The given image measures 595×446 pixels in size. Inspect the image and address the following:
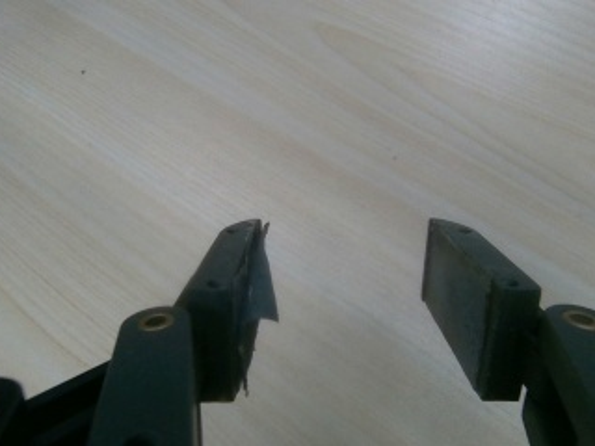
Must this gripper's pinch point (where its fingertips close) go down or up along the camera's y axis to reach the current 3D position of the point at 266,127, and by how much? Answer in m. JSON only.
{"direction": "up", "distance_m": 0.049}

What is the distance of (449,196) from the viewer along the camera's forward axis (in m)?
0.163

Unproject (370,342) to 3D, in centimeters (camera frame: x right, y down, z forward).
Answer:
(2.7, 4.3, 14.5)

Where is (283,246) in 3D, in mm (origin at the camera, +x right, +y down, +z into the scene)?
(-5, 9, 161)

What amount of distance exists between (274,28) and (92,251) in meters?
0.135

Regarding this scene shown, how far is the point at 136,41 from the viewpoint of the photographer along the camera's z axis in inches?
8.02

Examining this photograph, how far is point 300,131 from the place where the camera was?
179 millimetres

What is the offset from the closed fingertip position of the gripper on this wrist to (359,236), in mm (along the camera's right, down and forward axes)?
(13, -1, 47)

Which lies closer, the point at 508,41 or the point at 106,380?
the point at 106,380

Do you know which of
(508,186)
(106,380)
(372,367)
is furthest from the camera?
(508,186)

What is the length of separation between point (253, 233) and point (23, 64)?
0.184 meters

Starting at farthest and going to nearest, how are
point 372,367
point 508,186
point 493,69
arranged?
point 493,69 > point 508,186 > point 372,367

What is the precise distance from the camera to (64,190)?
0.578 ft

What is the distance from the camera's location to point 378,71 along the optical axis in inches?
7.38

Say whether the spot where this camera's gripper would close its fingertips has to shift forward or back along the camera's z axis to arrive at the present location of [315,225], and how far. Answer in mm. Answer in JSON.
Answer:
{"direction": "forward", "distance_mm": 50}

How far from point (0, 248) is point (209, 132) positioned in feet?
0.321

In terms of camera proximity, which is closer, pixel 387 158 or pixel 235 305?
pixel 235 305

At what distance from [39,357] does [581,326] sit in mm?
170

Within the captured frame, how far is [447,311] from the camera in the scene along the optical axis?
0.088 metres

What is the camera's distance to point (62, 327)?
0.155 m

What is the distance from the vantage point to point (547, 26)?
0.625ft

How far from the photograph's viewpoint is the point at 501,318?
2.71 inches

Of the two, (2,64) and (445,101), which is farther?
(2,64)

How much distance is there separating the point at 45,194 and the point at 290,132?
0.109 metres

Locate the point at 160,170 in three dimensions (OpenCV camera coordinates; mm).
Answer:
(-59, -23, 177)

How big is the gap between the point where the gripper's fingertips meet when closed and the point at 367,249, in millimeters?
48

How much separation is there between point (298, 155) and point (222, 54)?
6.8cm
